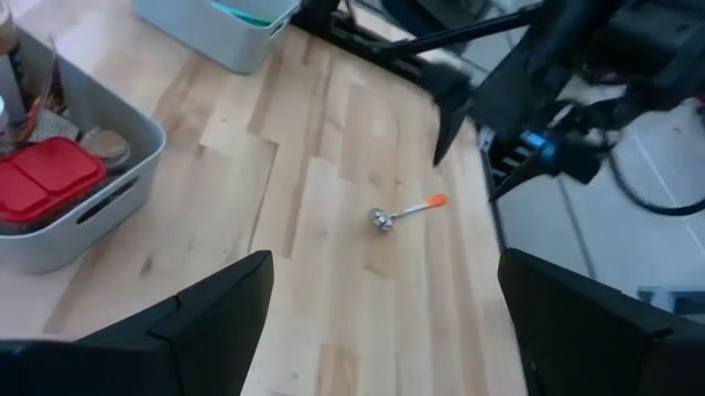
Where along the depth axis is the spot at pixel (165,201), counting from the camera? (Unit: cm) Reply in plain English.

It's 35.6 centimetres away.

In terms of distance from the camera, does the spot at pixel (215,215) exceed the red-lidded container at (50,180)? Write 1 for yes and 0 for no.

1

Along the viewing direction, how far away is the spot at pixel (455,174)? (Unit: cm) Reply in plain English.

Around 60.4 centimetres.

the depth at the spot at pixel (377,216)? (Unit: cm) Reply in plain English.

The depth is 45.6 centimetres.

